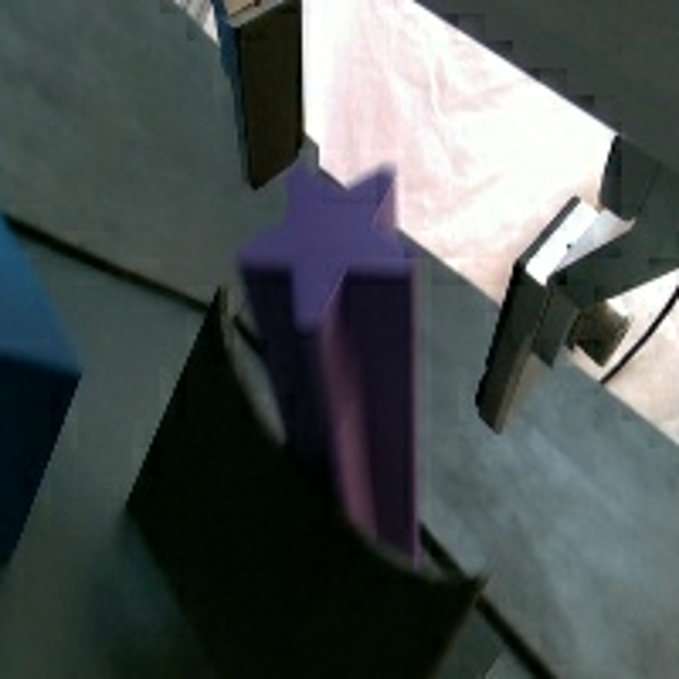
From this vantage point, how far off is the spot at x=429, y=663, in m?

Approx. 0.135 m.

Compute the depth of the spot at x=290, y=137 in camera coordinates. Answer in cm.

Approx. 15.1 cm.

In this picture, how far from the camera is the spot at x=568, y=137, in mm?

Approx. 605 mm.

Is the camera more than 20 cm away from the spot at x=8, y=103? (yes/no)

Yes.

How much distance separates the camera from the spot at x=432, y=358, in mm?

Approx. 468 mm.

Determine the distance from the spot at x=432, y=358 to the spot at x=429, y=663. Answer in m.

Approx. 0.342 m.

